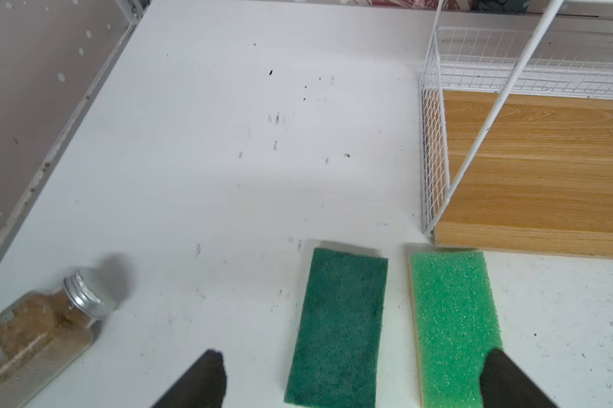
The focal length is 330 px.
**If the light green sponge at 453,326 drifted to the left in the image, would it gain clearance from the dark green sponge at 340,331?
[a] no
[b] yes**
a

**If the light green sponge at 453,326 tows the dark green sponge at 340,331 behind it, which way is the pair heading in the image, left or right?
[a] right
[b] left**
a

